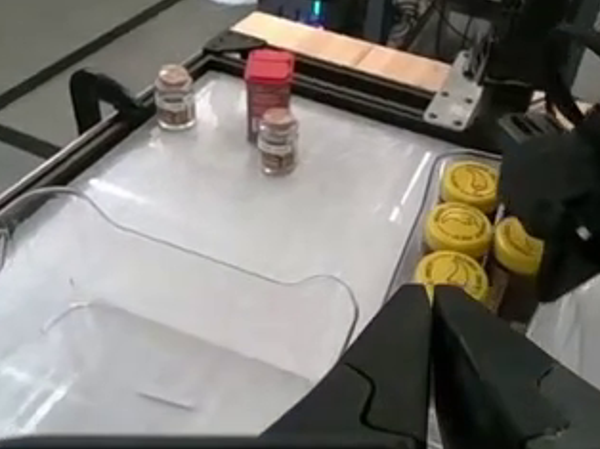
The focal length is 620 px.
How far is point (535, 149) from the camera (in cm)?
34.6
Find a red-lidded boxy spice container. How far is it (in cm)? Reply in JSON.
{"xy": [272, 62], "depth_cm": 65.2}
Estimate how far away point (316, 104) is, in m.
0.76
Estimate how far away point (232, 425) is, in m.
0.43
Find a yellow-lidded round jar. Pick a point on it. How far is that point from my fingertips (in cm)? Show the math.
Where the fingertips would meet: pixel (434, 316), depth ~ 11.0 cm
Yellow-lidded round jar: pixel (446, 268), depth ~ 40.8 cm
Ahead = object depth - fingertip depth = 40.8 - 11.0 = 29.8 cm
Right of the fingertips ~ 3.6 cm
Down from the fingertips ~ 2.1 cm
Total distance = sqrt(ahead**2 + right**2 + down**2) = sqrt(29.8**2 + 3.6**2 + 2.1**2) = 30.1 cm
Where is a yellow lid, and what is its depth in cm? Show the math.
Location: (455, 228)
Opposite edges: (427, 223), (491, 234)
Apparent size = sqrt((491 - 427)**2 + (234 - 223)**2) = 65 px
True size ~ 4.6 cm
Depth = focal length * true size / apparent size = 620 * 4.6 / 65 = 43.9 cm
